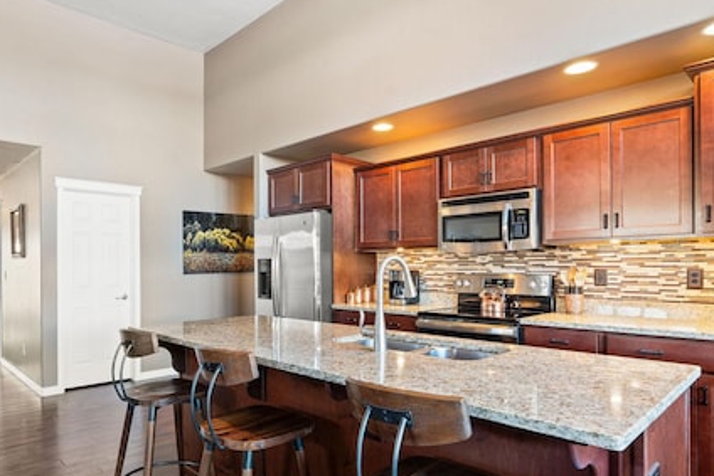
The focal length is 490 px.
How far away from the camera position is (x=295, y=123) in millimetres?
4679

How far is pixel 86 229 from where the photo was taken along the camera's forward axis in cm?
485

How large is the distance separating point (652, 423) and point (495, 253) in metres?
2.73

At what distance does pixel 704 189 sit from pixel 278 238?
3252 millimetres

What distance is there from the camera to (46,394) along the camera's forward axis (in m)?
4.39

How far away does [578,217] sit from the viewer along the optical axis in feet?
11.3

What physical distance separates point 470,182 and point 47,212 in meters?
3.95

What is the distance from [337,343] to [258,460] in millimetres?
729

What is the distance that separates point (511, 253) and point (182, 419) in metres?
2.77

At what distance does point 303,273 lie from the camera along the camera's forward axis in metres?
4.55

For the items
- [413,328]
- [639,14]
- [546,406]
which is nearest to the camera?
[546,406]

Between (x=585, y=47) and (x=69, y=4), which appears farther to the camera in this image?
(x=69, y=4)

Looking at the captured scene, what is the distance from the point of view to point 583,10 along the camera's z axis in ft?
9.77

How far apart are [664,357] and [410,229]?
207 centimetres

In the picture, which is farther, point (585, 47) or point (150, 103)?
point (150, 103)

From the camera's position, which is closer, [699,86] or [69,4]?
[699,86]

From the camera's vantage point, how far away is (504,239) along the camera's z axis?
3.71 metres

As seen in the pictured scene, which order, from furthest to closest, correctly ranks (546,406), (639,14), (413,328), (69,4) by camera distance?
(69,4), (413,328), (639,14), (546,406)

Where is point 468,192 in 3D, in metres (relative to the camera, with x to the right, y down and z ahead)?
(0.85, -0.34, 3.97)

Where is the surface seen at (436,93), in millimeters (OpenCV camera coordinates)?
(540, -1007, 3605)

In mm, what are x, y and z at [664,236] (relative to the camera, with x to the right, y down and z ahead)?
(1765, 2, 3087)

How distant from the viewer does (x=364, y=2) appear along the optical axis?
13.6 ft

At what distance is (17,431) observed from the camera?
11.2 ft
